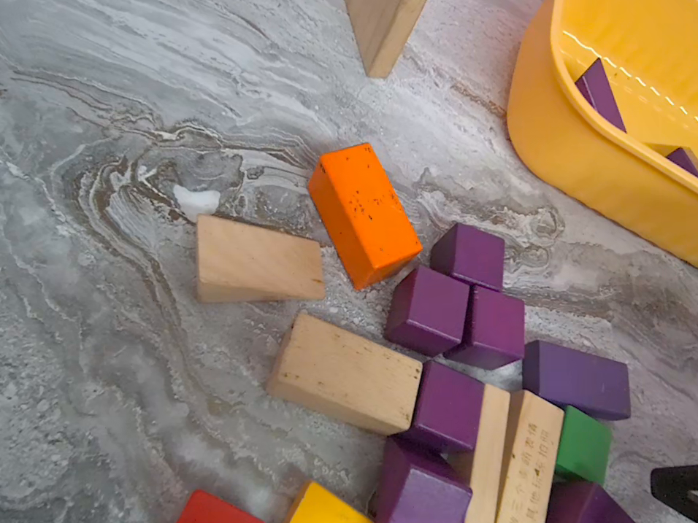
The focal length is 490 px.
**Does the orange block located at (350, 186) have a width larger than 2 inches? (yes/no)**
no

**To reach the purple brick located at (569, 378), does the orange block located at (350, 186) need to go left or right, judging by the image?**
right

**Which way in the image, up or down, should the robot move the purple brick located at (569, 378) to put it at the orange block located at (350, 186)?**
up

